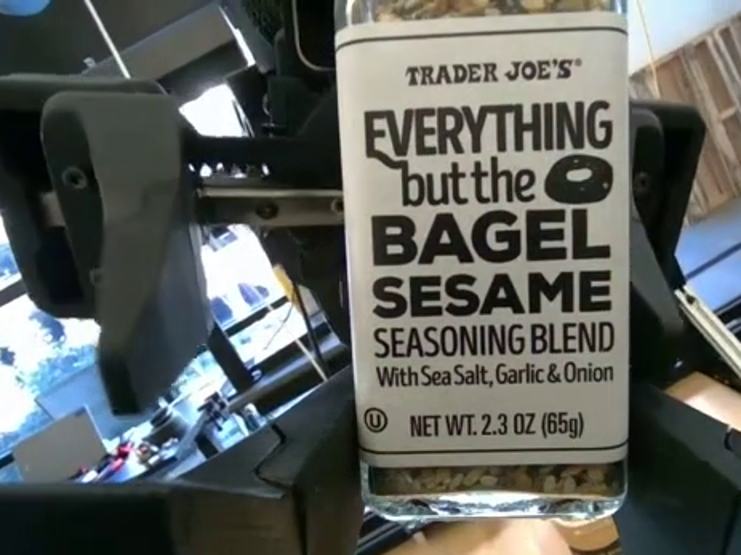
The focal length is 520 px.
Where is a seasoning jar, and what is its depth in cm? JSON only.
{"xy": [485, 106], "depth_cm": 7.5}
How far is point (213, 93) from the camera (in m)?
2.871
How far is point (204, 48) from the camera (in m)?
2.822
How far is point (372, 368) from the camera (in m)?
0.082
